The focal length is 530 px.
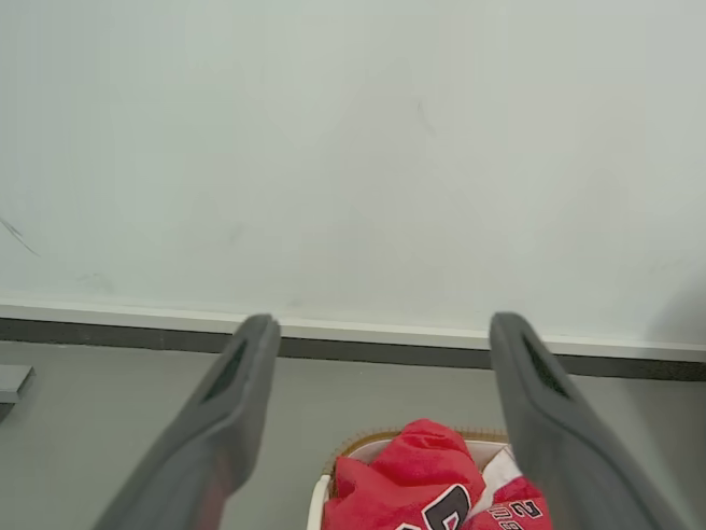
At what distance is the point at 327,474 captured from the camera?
438 mm

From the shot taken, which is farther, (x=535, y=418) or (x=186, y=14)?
(x=186, y=14)

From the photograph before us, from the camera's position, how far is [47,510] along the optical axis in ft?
1.796

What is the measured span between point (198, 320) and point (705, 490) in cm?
70.3

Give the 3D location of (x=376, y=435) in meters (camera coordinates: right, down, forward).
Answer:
(0.022, 0.159, 0.481)

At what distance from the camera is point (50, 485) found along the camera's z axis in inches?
22.45

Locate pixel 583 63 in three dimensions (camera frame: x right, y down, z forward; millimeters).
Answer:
(243, -212, 551)

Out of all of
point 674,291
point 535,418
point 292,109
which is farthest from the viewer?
point 674,291

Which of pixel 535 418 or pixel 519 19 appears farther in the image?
pixel 519 19

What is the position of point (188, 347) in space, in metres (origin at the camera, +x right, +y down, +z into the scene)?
(-0.233, 0.118, 0.753)

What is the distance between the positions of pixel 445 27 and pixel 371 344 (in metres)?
0.423

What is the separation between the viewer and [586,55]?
546 mm

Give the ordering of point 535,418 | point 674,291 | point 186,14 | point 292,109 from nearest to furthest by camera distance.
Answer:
point 535,418
point 186,14
point 292,109
point 674,291

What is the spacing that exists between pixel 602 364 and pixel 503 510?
43.6 cm

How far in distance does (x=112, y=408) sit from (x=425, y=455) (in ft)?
1.399

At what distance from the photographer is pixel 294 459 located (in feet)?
2.055

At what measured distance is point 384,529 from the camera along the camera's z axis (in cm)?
38.1

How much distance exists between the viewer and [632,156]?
607 mm

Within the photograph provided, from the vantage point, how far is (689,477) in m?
0.655

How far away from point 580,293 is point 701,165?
0.706 ft

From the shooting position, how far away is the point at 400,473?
1.454 ft

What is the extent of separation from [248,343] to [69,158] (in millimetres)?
605
